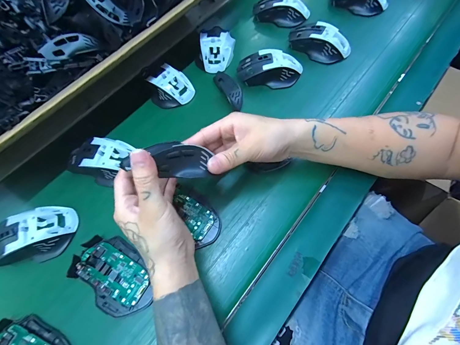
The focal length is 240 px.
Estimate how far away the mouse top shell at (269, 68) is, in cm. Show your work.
Endpoints: (238, 64), (302, 72)
Physical size ≈ 11.3 cm
Apparent size = √((302 - 238)² + (72 - 64)²) = 64 px
Depth = focal length · physical size / apparent size = 240 · 11.3 / 64 = 42.4 cm
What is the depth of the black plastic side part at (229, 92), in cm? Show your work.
Endpoints: (217, 73), (241, 107)
Physical size ≈ 7.5 cm
Apparent size = √((241 - 217)² + (107 - 73)²) = 42 px
Depth = focal length · physical size / apparent size = 240 · 7.5 / 42 = 42.9 cm
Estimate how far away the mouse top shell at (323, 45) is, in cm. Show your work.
Endpoints: (296, 27), (347, 57)
Physical size ≈ 11.1 cm
Apparent size = √((347 - 296)² + (57 - 27)²) = 59 px
Depth = focal length · physical size / apparent size = 240 · 11.1 / 59 = 45.2 cm
